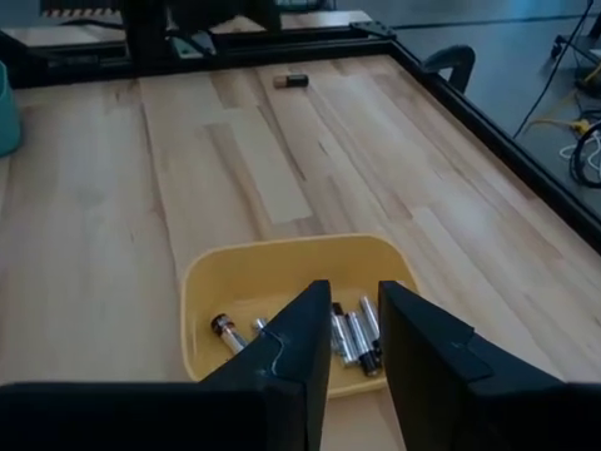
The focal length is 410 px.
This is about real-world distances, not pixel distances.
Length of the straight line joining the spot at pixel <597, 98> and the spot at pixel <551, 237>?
107.2 inches
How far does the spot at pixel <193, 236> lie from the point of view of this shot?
14.5 inches
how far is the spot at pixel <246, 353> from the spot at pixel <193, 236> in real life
12.4 inches
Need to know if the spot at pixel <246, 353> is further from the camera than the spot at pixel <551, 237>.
nope
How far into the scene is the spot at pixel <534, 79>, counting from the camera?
100.5 inches
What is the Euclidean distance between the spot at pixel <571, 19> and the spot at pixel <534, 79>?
54.5 inches
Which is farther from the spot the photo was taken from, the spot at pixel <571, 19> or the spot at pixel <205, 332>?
the spot at pixel <571, 19>
